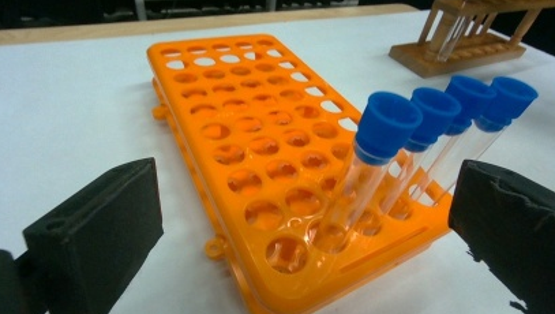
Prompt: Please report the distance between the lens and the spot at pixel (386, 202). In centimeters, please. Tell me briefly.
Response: Depth: 14.1 cm.

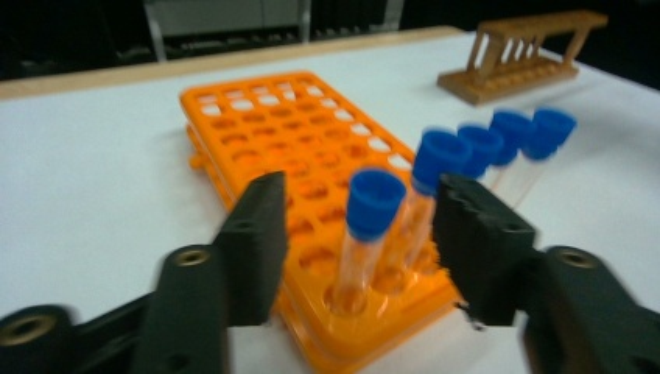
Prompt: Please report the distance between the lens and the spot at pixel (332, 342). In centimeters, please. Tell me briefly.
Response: Depth: 13.1 cm.

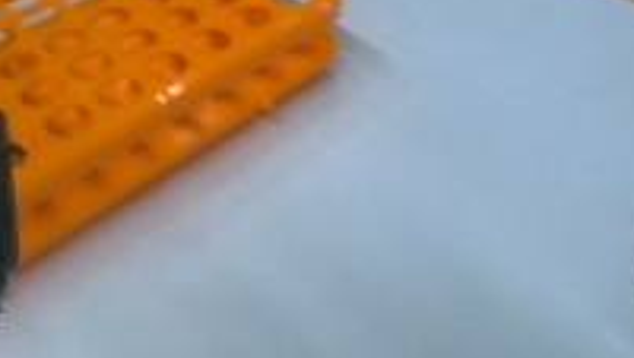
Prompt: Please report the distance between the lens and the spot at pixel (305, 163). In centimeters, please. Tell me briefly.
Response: Depth: 30.0 cm.

